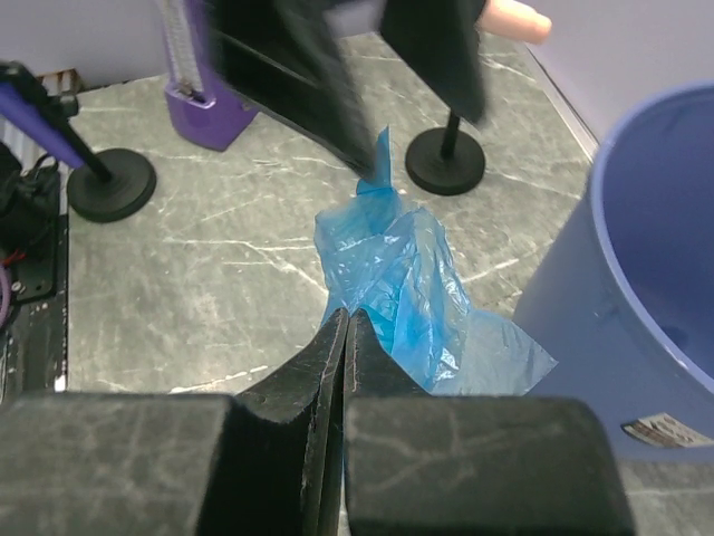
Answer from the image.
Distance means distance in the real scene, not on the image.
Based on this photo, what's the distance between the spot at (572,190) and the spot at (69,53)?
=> 77.4 centimetres.
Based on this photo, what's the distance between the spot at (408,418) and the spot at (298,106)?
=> 15.7 centimetres.
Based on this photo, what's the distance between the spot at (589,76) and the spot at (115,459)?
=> 75.0 centimetres.
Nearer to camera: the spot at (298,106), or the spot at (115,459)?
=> The spot at (115,459).
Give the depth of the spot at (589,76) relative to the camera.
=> 63.2 centimetres.
